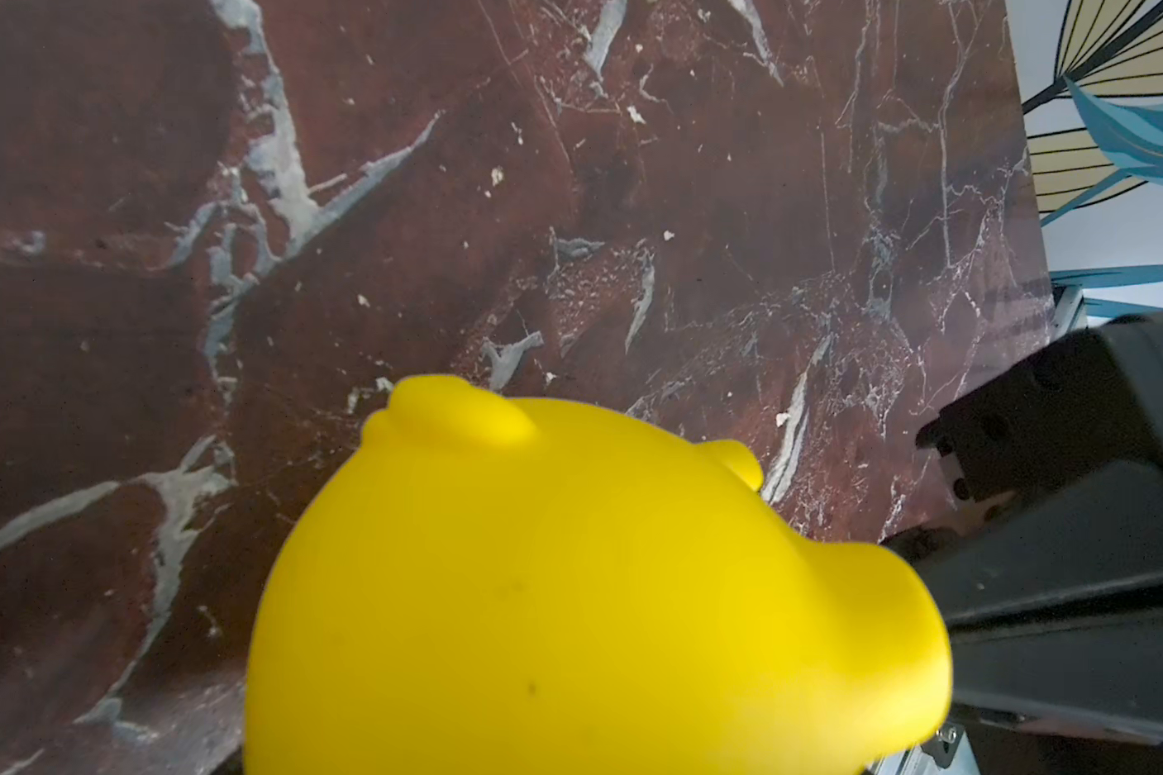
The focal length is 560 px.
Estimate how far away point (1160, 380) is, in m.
0.11
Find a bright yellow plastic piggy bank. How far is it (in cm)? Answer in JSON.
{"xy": [581, 689], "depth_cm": 6.7}
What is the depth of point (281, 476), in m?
0.14
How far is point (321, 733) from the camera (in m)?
0.07
